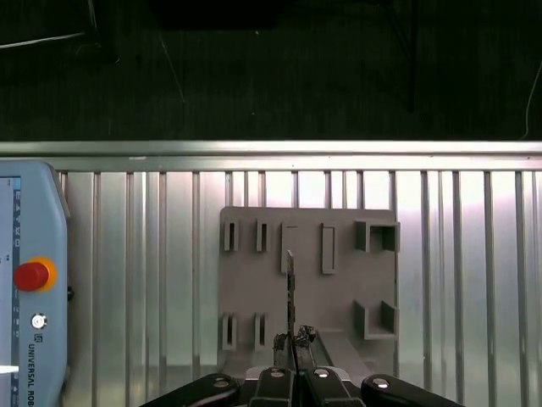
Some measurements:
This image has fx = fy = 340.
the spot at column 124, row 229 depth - 40 cm
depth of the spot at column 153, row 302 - 40 cm
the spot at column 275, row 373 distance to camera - 11 cm
